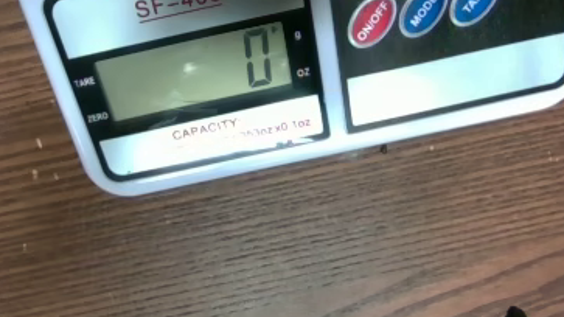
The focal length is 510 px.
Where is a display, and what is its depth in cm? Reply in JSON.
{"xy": [207, 69], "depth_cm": 14.1}
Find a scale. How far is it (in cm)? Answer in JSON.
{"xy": [269, 34], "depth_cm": 13.8}
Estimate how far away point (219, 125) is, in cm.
14.8
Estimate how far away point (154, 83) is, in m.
0.141
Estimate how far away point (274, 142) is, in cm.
15.2
